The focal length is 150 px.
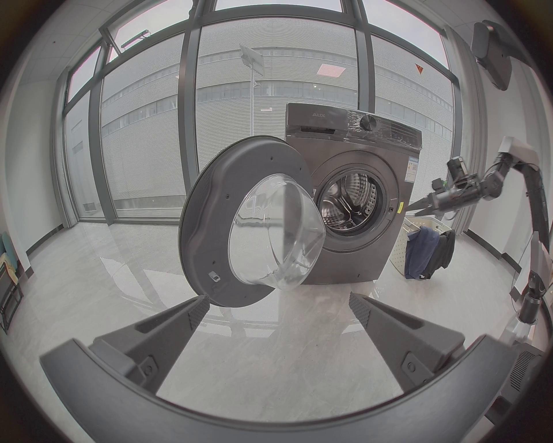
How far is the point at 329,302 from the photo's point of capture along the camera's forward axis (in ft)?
2.21

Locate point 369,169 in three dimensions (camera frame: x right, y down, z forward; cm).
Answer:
(36.8, -20.4, 51.0)

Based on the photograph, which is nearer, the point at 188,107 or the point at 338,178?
the point at 338,178

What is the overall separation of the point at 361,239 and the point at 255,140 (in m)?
0.63

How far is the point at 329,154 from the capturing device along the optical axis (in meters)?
0.49

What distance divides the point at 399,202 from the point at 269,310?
2.552 feet

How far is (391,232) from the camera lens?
0.62 metres

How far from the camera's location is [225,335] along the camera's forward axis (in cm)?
51.4

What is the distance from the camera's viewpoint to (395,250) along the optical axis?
2.886 ft

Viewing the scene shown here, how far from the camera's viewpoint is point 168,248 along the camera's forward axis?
102.2 cm

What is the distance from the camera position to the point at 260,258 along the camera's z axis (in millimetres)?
280

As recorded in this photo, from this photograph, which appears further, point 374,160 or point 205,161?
point 205,161

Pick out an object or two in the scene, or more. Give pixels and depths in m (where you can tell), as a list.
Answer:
- ribbed grey building [276, 93]: 0.969 m
- lamp post [251, 64]

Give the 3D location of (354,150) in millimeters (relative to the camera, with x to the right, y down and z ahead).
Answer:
(288, -259, 481)

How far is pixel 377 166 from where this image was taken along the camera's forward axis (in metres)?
0.50

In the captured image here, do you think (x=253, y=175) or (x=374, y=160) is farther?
(x=374, y=160)

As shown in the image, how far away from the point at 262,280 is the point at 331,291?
60.8 cm

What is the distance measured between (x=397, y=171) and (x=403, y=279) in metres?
0.72
